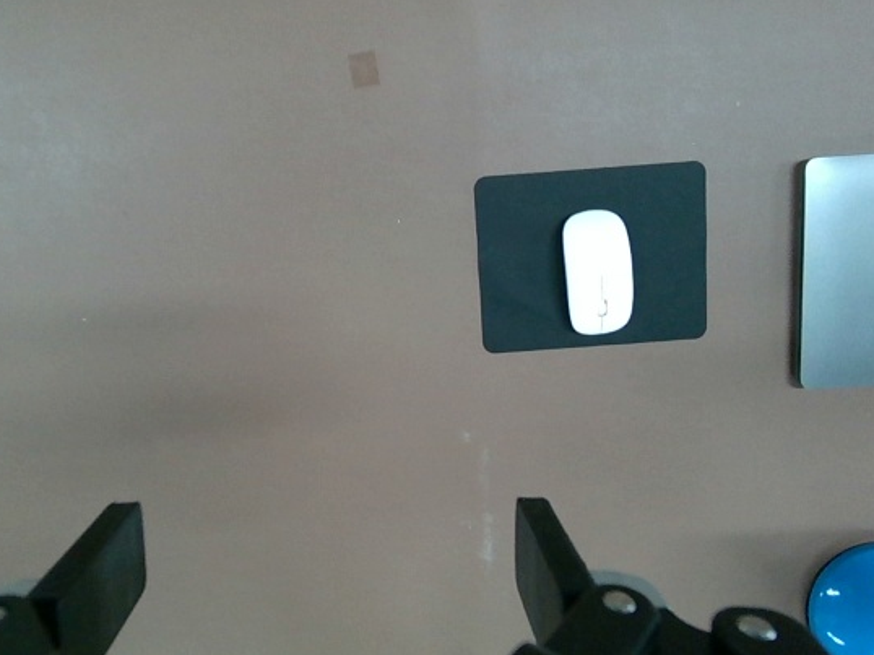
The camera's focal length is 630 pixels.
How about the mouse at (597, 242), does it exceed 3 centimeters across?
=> Yes
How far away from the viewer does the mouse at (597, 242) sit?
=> The mouse at (597, 242) sits about 56.3 centimeters away.
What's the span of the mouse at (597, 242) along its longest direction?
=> close to 11.4 centimeters
